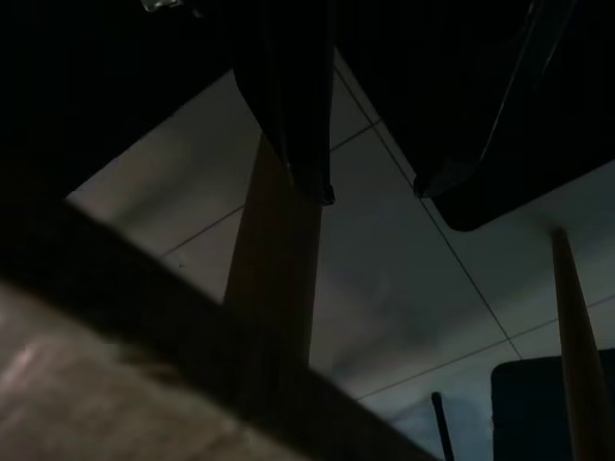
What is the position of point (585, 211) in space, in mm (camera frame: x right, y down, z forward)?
(500, -34, 821)

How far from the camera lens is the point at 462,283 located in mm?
911

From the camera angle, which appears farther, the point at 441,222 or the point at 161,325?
the point at 441,222

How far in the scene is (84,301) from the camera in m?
0.062

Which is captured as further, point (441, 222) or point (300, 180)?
point (441, 222)

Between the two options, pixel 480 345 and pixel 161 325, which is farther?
pixel 480 345

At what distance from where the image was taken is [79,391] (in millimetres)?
62

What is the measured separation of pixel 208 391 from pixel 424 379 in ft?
3.543

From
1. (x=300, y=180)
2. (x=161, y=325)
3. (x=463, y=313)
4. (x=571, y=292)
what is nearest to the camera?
(x=161, y=325)

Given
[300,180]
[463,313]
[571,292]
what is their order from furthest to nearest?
[463,313]
[571,292]
[300,180]

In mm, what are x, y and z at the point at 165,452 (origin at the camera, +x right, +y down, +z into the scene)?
(-20, 32, 67)

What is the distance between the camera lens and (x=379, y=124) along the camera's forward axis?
0.772m

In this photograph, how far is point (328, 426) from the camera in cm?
7.7

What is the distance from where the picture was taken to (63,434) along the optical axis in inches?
2.59

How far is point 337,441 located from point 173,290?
36 millimetres

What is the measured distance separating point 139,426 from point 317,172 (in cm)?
5.6

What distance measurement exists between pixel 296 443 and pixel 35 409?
0.036m

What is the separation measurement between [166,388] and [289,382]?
24mm

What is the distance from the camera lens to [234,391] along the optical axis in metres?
0.068

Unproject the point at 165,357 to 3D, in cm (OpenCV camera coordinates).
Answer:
(-1.9, 1.7, 6.4)

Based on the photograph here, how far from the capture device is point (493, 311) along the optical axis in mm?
943

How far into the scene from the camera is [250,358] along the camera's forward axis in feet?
0.251
